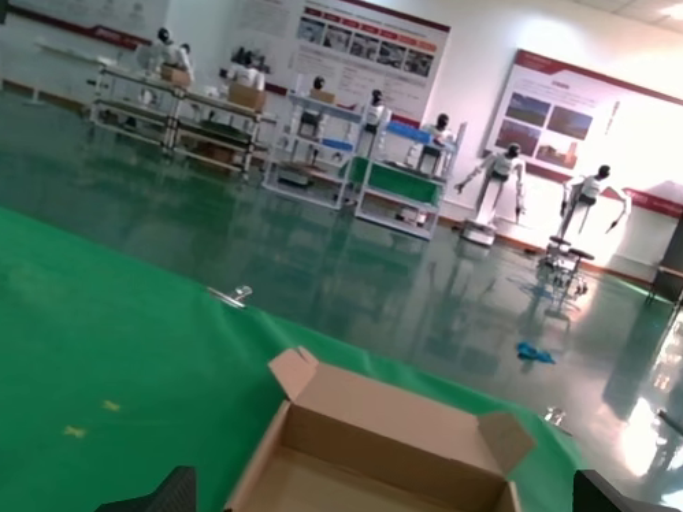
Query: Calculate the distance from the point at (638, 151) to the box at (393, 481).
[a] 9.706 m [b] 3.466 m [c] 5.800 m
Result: c
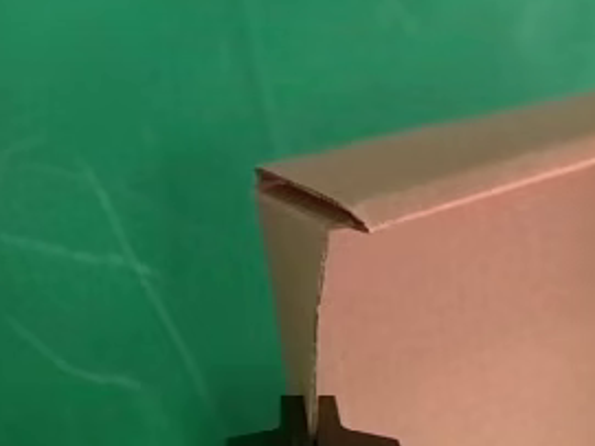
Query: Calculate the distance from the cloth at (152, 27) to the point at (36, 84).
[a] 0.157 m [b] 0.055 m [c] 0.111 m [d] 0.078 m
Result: b
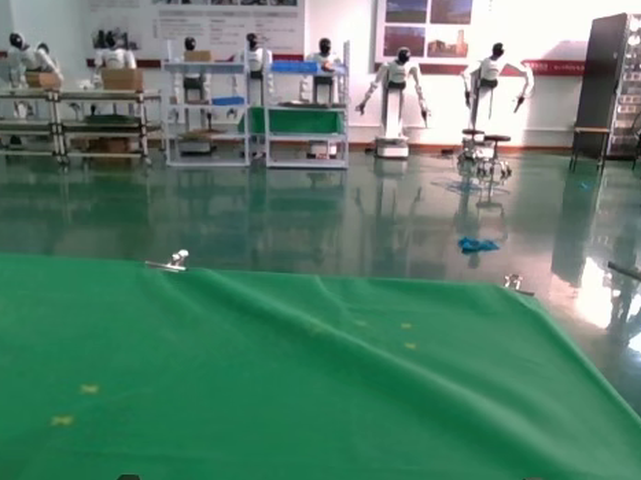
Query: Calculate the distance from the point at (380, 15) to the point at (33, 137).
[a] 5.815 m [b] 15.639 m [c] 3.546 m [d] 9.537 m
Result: c
